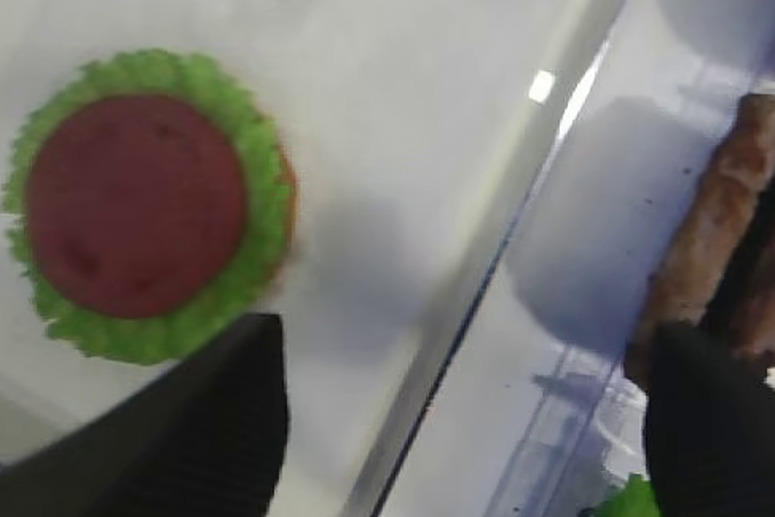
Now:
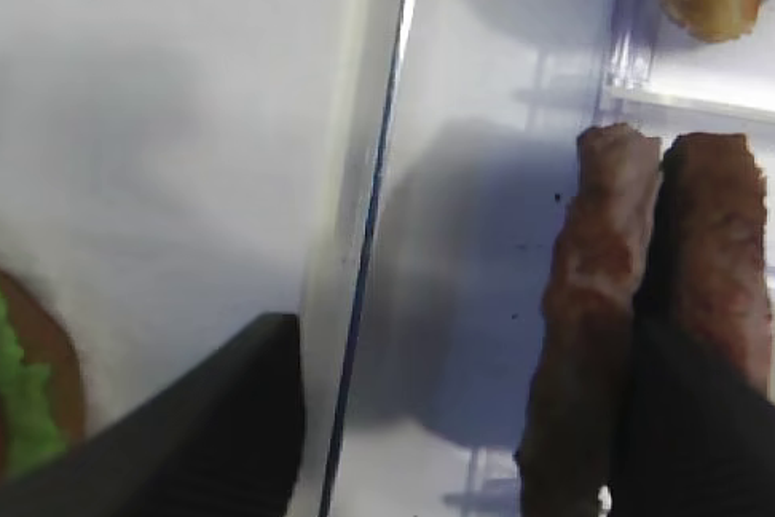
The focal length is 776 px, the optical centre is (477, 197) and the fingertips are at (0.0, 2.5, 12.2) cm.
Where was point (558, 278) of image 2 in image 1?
[715, 166]
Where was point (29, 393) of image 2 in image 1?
[270, 205]
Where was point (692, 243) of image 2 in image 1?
out of view
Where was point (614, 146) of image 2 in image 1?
[768, 103]
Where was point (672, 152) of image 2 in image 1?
out of view
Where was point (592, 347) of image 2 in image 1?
[727, 209]
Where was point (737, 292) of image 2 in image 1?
out of view
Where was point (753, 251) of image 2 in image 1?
out of view
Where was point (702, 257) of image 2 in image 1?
out of view
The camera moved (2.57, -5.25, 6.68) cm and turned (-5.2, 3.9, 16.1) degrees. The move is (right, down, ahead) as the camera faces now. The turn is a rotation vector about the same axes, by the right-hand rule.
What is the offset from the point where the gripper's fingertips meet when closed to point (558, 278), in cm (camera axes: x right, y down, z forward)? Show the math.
In image 1: (715, 166)
Lens distortion: small
Without the rotation = (715, 166) rotated by (5.2, -3.9, -16.1) degrees = (634, 40)
Disparity in y = 40 - 278 = -238 px
Pixels from centre = 40 - 197 = -157 px
Depth = (focal length * move down - pixels from centre * move ahead) / disparity = (776 * (-5.25) - (-157) * 6.68) / (-238) = (-4074 - (-1048.76)) / (-238) = -3025.24 / (-238) = 12.7 cm
Right of the camera = (x - centre x) * depth / focal length = (558 - 477) * 12.7 / 776 = 1.3 cm
Down from the camera = (y - centre y) * depth / focal length = (278 - 197) * 12.7 / 776 = 1.3 cm
Offset = (right, down, depth) - fingertips = (1.3, 1.3, 12.7) - (0.0, 2.5, 12.2) = (1.3, -1.2, 0.5) cm
Between the fingers? maybe
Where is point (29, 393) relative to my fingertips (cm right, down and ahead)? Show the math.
In image 1: (270, 205)
Lens distortion: small
Without the rotation = (270, 205) rotated by (5.2, -3.9, -16.1) degrees = (214, 201)
Disparity in y = 201 - 393 = -192 px
Pixels from centre = 201 - 197 = 4 px
Depth = (focal length * move down - pixels from centre * move ahead) / disparity = (776 * (-5.25) - 4 * 6.68) / (-192) = (-4074 - 26.72) / (-192) = -4100.72 / (-192) = 21.4 cm
Right of the camera: about -12.2 cm
Down from the camera: about 5.3 cm
Offset = (right, down, depth) - fingertips = (-12.2, 5.3, 21.4) - (0.0, 2.5, 12.2) = (-12.2, 2.8, 9.2) cm
Between the fingers? no
